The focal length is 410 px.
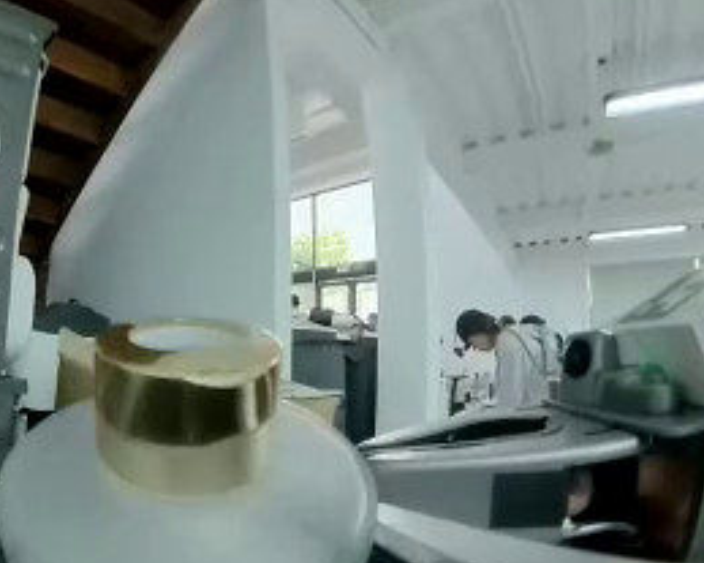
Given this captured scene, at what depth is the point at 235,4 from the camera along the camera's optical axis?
5.041 feet

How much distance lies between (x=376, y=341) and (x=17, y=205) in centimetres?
173.5

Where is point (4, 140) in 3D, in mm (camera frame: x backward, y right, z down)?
(-576, -634, -302)

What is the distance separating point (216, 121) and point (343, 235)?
5.659 meters

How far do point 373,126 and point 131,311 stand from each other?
59.12 inches

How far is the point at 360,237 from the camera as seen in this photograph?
6961 millimetres

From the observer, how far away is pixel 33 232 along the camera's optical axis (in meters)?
1.795

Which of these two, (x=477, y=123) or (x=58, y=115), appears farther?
(x=477, y=123)

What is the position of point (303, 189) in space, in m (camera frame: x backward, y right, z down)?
(-6.414, -0.701, -1.429)

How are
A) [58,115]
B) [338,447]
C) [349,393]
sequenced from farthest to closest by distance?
[349,393] > [58,115] > [338,447]

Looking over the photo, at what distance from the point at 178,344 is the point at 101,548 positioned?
0.129ft

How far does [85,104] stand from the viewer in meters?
1.527

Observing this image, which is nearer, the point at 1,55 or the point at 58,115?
the point at 1,55

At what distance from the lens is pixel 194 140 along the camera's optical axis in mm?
1524

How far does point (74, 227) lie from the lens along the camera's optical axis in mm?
1843

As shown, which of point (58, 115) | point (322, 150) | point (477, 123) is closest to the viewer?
point (58, 115)

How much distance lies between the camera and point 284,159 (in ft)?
4.618

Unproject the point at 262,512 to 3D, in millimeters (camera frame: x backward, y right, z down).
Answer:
(-65, -13, 40)

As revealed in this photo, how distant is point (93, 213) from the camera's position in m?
1.779

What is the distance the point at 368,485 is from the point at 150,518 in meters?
0.047

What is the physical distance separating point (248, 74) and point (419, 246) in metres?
1.032

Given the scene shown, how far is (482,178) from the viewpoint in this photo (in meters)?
4.002

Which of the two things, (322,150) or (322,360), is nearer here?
(322,360)
